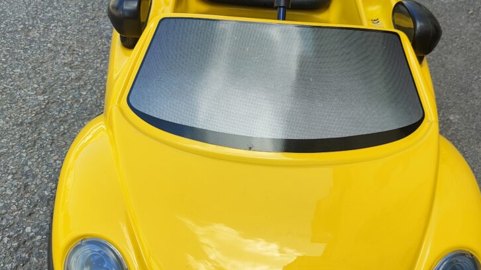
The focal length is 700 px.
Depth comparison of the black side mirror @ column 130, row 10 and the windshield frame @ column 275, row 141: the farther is the black side mirror.
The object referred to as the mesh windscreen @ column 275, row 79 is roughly 355mm long.
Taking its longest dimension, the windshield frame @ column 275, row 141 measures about 359mm.
